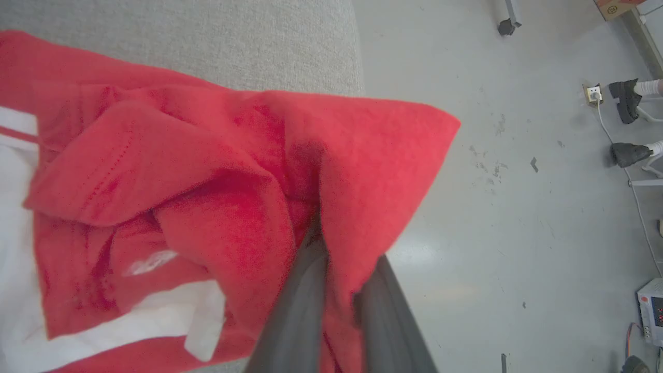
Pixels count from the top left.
farther from camera: the spot at [251, 23] than the spot at [188, 56]? Yes
The spot at [233, 26] to the spot at [295, 58], how far? That's roughly 47mm.
From the camera, how far is the spot at [233, 26]? Roughly 175mm.
Determine the distance from the spot at [221, 30] to the spot at [188, 56]. Roughly 32mm in a straight line.
